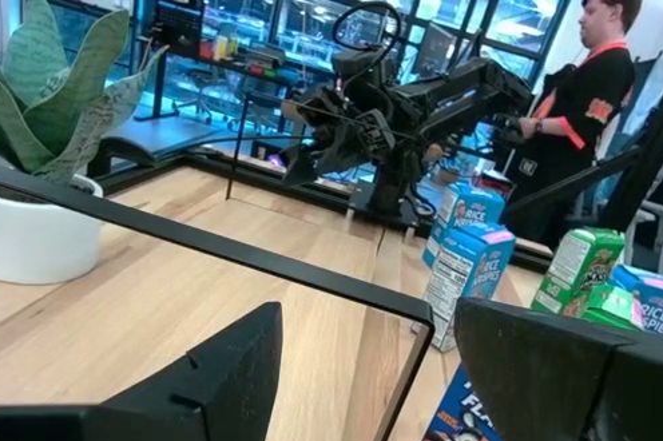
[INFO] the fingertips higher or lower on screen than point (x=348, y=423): Higher
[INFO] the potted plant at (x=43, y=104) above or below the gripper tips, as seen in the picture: Above
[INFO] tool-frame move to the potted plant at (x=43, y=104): Left by 213 mm, up by 45 mm, forward by 223 mm
